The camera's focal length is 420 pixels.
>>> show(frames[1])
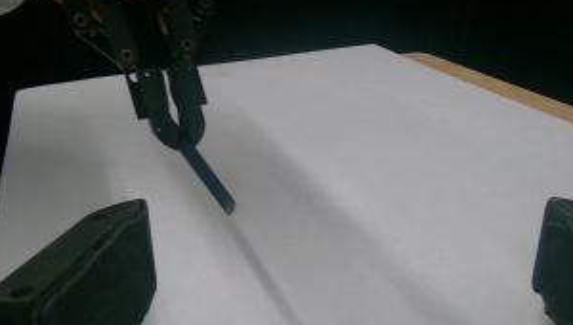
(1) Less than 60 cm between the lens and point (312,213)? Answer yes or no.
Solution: Yes
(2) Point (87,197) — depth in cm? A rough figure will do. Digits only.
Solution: 29
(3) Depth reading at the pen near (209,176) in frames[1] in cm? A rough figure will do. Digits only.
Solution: 19
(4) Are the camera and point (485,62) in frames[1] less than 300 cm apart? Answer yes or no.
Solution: Yes
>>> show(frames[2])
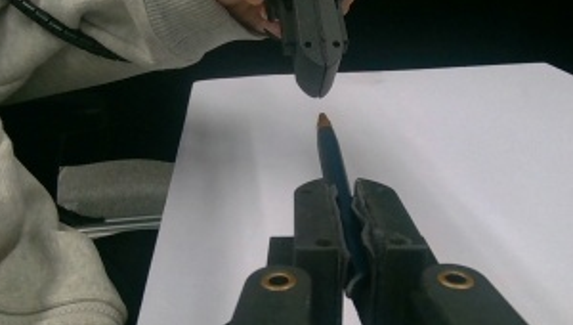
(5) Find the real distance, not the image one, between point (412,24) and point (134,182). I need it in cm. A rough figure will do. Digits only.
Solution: 121
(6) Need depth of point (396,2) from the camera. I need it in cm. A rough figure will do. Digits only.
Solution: 94
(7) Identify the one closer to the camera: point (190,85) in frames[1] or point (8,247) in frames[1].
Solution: point (190,85) in frames[1]
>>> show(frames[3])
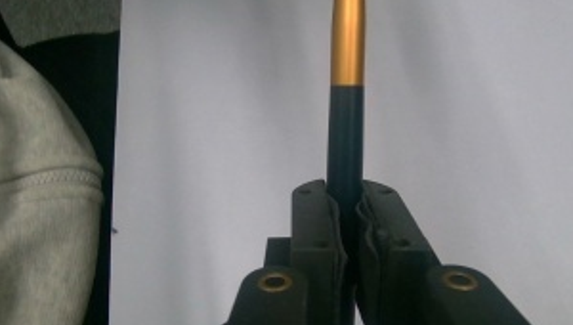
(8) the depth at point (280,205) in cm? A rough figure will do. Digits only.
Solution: 22
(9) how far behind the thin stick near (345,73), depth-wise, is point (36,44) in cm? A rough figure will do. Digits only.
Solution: 31
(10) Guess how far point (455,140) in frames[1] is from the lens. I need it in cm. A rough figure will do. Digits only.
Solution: 37
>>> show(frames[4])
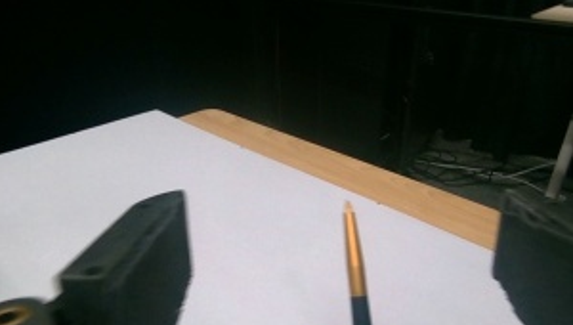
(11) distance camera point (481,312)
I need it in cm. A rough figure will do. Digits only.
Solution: 27
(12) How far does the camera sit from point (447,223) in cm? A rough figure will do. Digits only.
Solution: 40
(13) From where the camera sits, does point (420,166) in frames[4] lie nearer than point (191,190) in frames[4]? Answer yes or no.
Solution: No
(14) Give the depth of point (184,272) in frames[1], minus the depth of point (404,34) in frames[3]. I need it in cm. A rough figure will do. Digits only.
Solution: -4
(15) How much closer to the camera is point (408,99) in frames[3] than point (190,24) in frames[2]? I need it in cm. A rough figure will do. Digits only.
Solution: 8
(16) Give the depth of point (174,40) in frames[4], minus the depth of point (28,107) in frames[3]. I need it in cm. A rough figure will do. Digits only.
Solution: 88
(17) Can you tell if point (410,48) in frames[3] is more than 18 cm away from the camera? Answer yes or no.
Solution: Yes
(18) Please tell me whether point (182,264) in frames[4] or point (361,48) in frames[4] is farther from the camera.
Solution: point (361,48) in frames[4]
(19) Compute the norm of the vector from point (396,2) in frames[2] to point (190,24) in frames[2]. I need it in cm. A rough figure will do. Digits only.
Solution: 74
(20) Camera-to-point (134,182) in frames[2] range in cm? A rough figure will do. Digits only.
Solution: 168
